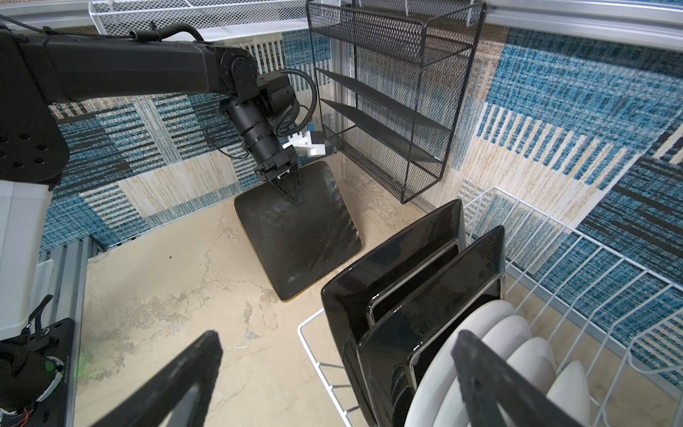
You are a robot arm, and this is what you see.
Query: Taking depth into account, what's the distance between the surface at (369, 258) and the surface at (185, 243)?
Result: 50cm
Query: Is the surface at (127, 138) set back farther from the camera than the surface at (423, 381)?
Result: yep
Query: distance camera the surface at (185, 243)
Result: 56cm
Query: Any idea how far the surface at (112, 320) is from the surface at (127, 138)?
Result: 36cm
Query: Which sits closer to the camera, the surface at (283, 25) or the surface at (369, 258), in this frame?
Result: the surface at (369, 258)
